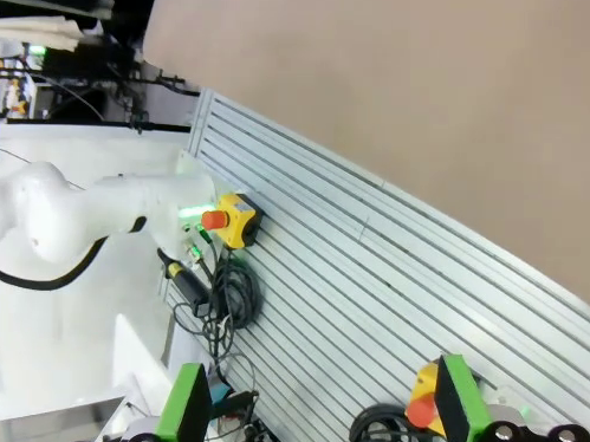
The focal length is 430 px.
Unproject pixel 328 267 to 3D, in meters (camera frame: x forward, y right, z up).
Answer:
(0.705, 0.054, -0.077)

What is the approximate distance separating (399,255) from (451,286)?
0.299ft

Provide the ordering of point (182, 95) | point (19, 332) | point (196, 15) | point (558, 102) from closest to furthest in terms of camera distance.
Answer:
1. point (558, 102)
2. point (196, 15)
3. point (19, 332)
4. point (182, 95)

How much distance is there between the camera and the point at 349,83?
48.0 cm

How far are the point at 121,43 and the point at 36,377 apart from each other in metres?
2.373

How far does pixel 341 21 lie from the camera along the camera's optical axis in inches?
18.93

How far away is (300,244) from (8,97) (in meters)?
3.099

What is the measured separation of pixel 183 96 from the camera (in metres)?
2.423

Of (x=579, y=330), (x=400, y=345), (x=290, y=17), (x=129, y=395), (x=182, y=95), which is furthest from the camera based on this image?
(x=182, y=95)

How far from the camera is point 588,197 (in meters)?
0.305

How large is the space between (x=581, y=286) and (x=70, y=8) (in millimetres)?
1991

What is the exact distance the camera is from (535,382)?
0.459 m

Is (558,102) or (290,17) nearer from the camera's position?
(558,102)

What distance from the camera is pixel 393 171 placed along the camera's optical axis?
1.466 ft

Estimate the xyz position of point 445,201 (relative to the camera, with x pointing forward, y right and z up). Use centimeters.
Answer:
(40.6, 14.8, 2.0)

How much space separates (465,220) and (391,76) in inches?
6.83

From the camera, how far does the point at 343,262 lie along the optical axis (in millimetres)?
680

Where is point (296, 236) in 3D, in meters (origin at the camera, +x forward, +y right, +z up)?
(0.752, 0.002, -0.028)

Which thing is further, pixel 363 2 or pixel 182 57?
pixel 182 57

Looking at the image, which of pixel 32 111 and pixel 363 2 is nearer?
pixel 363 2

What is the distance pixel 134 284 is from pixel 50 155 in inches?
30.36

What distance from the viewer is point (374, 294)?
64.0cm

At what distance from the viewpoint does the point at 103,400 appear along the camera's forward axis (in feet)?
2.608
